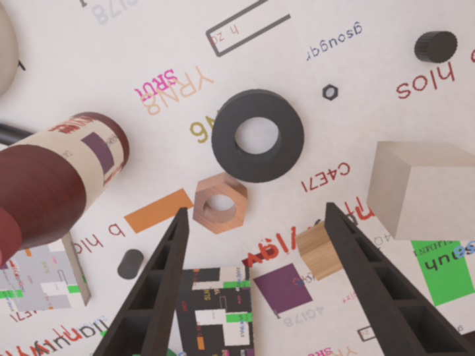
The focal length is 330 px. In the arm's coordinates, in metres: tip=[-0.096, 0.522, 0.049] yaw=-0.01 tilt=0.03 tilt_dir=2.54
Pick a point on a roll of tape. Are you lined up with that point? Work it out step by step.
Roll of tape: at (266, 160)
Where the gripper would land: (249, 148)
Gap right in the picture ≈ 0.011 m
Gap up in the picture ≈ -0.003 m
Picture right, in the arm's axes = (cos(yaw), sin(yaw)) = (cos(-0.01), sin(-0.01)) = (1.000, -0.010)
Picture up, in the arm's axes = (-sin(yaw), cos(yaw)) = (0.010, 1.000)
Move = gap right × picture right + gap up × picture up = 0.011 × (1.000, -0.010) + (-0.003) × (0.010, 1.000) = (0.011, -0.003) m
Target = tip + move = (-0.096, 0.522) + (0.011, -0.003) = (-0.085, 0.519) m
Distance to move = √(0.011² + (-0.003)²) = 0.011 m
Lined up (within 0.02 m)? 0.011 < 0.02, so yes
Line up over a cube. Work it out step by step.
Cube: at (318, 252)
Where the gripper would land: (249, 148)
Gap right in the picture ≈ 0.051 m
Gap up in the picture ≈ -0.074 m
Picture right, in the arm's axes = (cos(yaw), sin(yaw)) = (cos(-0.01), sin(-0.01)) = (1.000, -0.010)
Picture up, in the arm's axes = (-sin(yaw), cos(yaw)) = (0.010, 1.000)
Move = gap right × picture right + gap up × picture up = 0.051 × (1.000, -0.010) + (-0.074) × (0.010, 1.000) = (0.050, -0.075) m
Target = tip + move = (-0.096, 0.522) + (0.050, -0.075) = (-0.046, 0.447) m
Distance to move = √(0.050² + (-0.075)²) = 0.090 m
Lined up before the move (within 0.02 m)? 0.090 ≥ 0.02, so no
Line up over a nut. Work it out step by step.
Nut: at (220, 217)
Where the gripper would land: (249, 148)
Gap right in the picture ≈ -0.023 m
Gap up in the picture ≈ -0.051 m
Picture right, in the arm's axes = (cos(yaw), sin(yaw)) = (cos(-0.01), sin(-0.01)) = (1.000, -0.010)
Picture up, in the arm's axes = (-sin(yaw), cos(yaw)) = (0.010, 1.000)
Move = gap right × picture right + gap up × picture up = -0.023 × (1.000, -0.010) + (-0.051) × (0.010, 1.000) = (-0.024, -0.051) m
Target = tip + move = (-0.096, 0.522) + (-0.024, -0.051) = (-0.120, 0.471) m
Distance to move = √((-0.024)² + (-0.051)²) = 0.056 m
Lined up before the move (within 0.02 m)? 0.056 ≥ 0.02, so no
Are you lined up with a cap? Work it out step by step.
Cap: at (130, 264)
Where the gripper would land: (249, 148)
Gap right in the picture ≈ -0.096 m
Gap up in the picture ≈ -0.088 m
Picture right, in the arm's axes = (cos(yaw), sin(yaw)) = (cos(-0.01), sin(-0.01)) = (1.000, -0.010)
Picture up, in the arm's axes = (-sin(yaw), cos(yaw)) = (0.010, 1.000)
Move = gap right × picture right + gap up × picture up = -0.096 × (1.000, -0.010) + (-0.088) × (0.010, 1.000) = (-0.097, -0.087) m
Target = tip + move = (-0.096, 0.522) + (-0.097, -0.087) = (-0.193, 0.435) m
Distance to move = √((-0.097)² + (-0.087)²) = 0.130 m
Lined up (within 0.02 m)? 0.130 ≥ 0.02, so no
